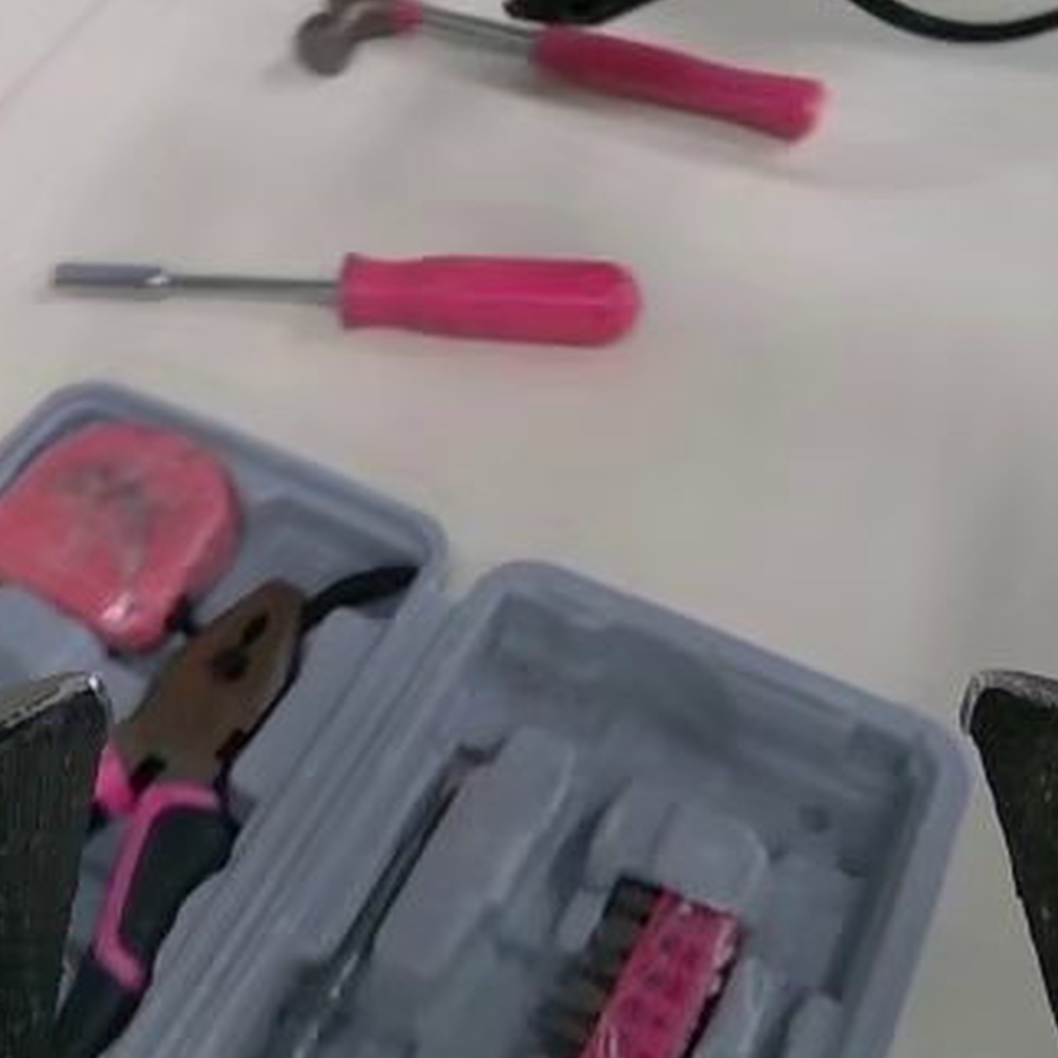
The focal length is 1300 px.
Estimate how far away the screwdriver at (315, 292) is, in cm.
39.7
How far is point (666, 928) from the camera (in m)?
0.27
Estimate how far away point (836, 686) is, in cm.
29.6
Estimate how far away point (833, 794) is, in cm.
29.1
